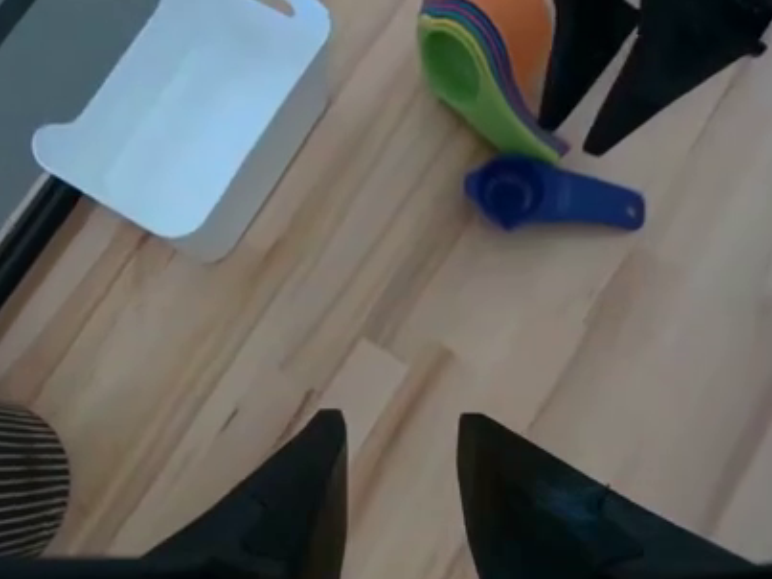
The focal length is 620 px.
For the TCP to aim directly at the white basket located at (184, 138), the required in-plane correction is 5.8 inches to the left and 1.5 inches up.
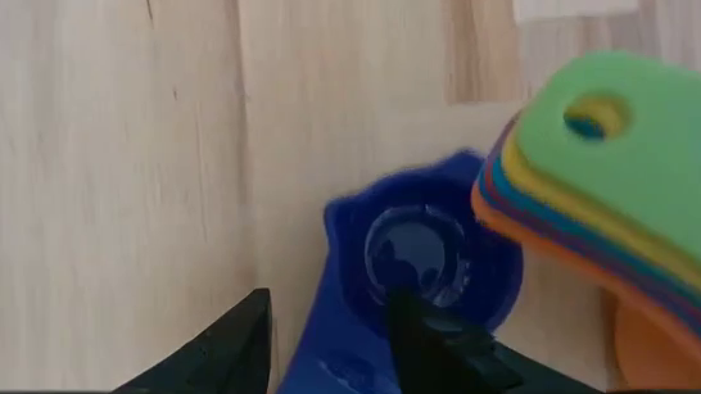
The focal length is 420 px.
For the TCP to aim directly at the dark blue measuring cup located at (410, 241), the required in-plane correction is 1.0 inches to the right and 0.3 inches up.
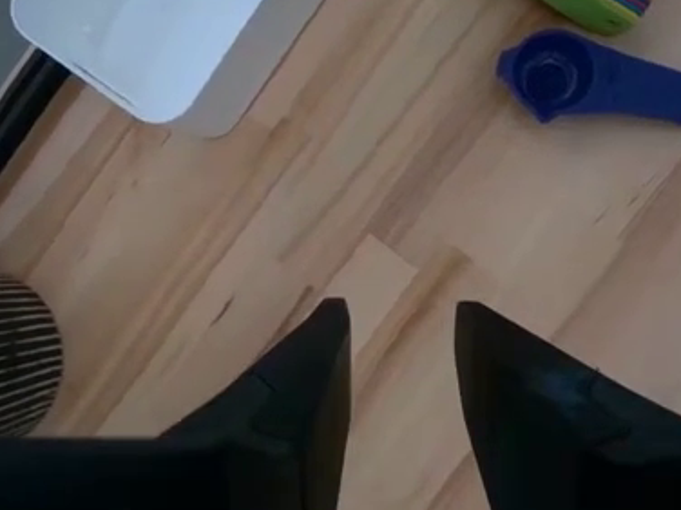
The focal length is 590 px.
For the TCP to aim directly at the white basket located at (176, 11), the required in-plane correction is 5.6 inches to the left and 2.4 inches up.
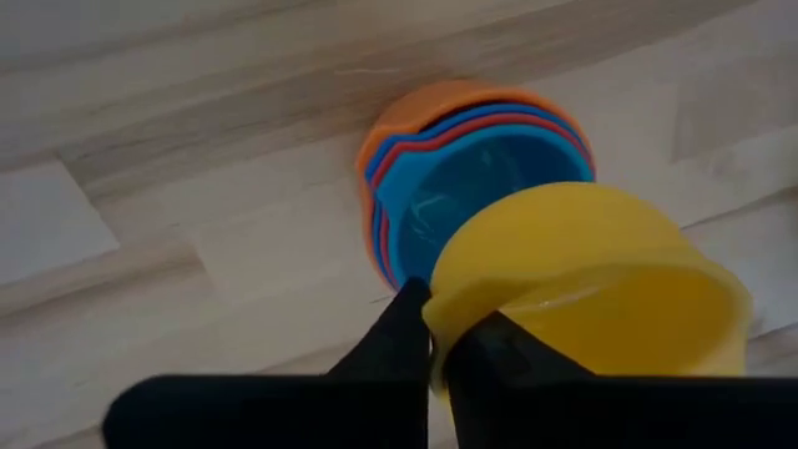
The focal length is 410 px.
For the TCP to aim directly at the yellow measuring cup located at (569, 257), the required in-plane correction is 1.0 inches to the right and 0.8 inches up.
